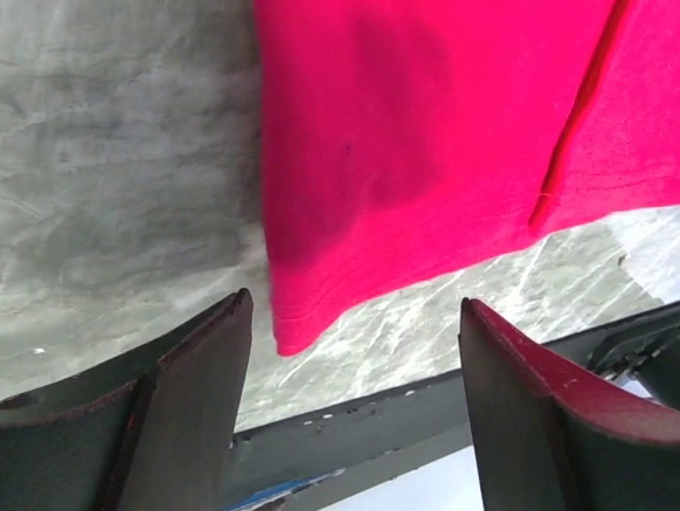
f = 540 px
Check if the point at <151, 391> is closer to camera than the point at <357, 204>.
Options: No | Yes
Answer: Yes
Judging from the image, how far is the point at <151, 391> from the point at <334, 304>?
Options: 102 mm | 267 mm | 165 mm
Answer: 102 mm
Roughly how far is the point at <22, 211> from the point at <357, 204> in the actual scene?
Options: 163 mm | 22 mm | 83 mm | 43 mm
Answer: 83 mm
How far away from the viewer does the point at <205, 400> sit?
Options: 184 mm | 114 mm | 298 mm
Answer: 114 mm
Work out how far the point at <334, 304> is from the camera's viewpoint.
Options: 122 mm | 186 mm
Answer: 186 mm
